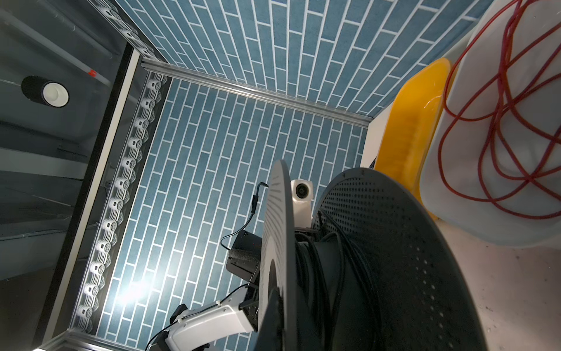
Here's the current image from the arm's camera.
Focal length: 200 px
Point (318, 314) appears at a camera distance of 11.7 centimetres.
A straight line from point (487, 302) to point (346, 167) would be 60.9 centimetres long.
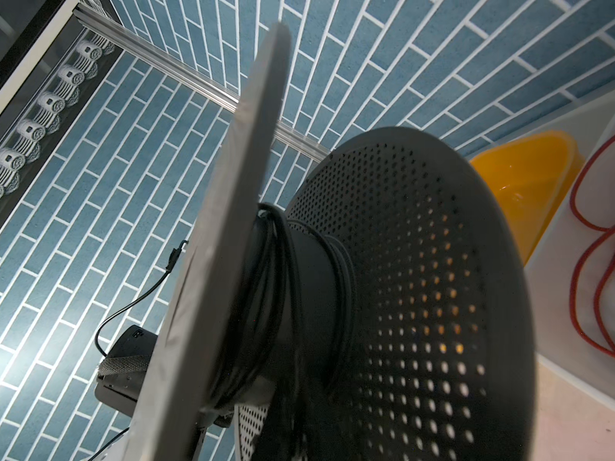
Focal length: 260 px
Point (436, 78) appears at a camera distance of 43.9 centimetres.
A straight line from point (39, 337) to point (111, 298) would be 16.1 centimetres long.
